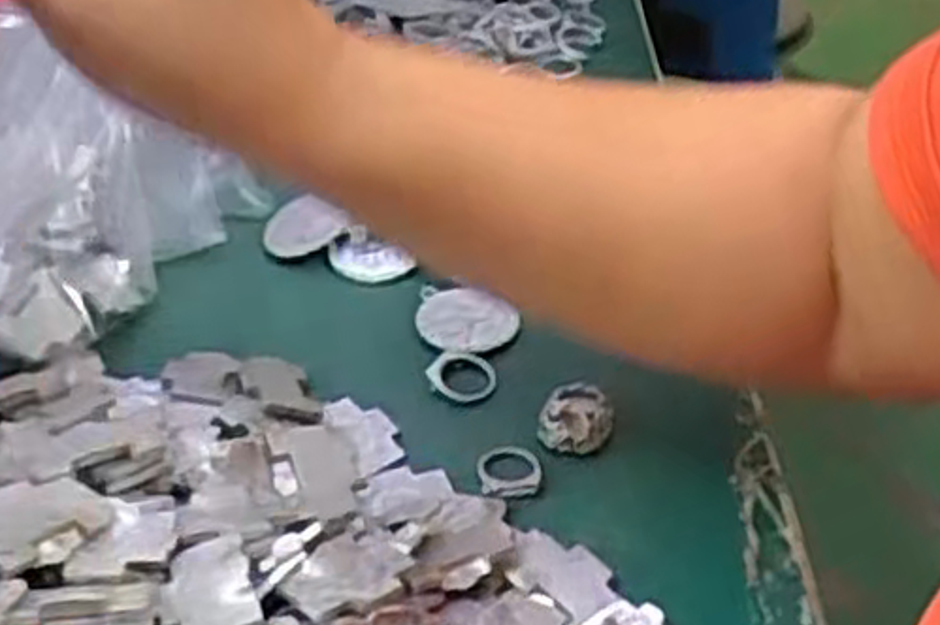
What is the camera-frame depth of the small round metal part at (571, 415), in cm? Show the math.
Edges: (538, 420), (614, 420)
Actual size parallel to the image plane ≈ 2.6 cm
Size in the image = 614 - 538 = 76 px
Focal length ≈ 1270 px
Depth = focal length × actual size / size in the image = 1270 × 2.6 / 76 = 43.4 cm
